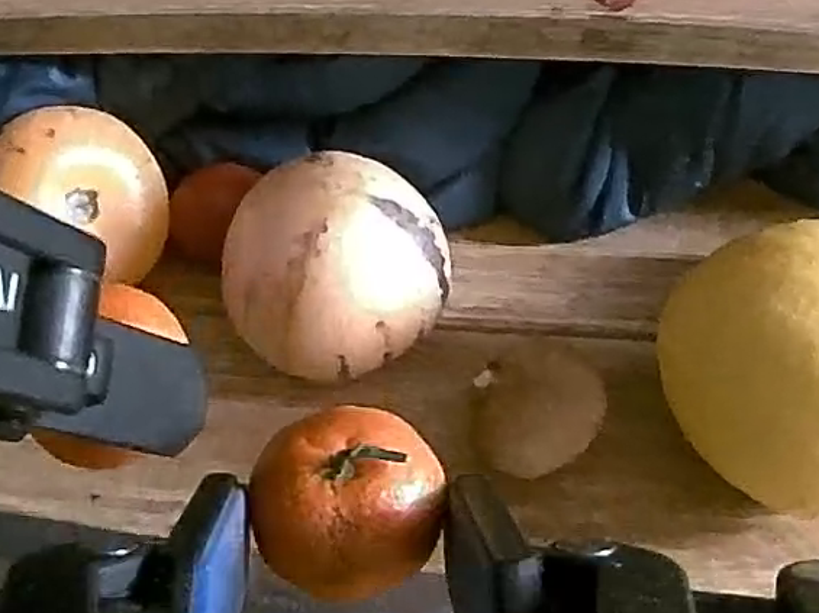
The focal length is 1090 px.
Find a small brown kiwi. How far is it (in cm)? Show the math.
Position in the image: (538, 410)
Edge pixels: (540, 339), (540, 477)
Span in pixels = 477 - 339 = 138 px
Physical span: about 2.7 cm
Depth = focal length * physical span / span in pixels = 1090 * 2.7 / 138 = 21.3 cm
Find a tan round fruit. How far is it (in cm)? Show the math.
Position in the image: (71, 163)
Edge pixels: (12, 121), (166, 239)
Span in pixels = sqrt((166 - 12)^2 + (239 - 121)^2) = 194 px
Physical span: about 4.5 cm
Depth = focal length * physical span / span in pixels = 1090 * 4.5 / 194 = 25.3 cm
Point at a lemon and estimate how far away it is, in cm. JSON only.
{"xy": [812, 352], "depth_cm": 17.5}
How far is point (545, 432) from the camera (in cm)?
20.5
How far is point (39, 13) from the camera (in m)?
0.233
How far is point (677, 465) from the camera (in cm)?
21.4
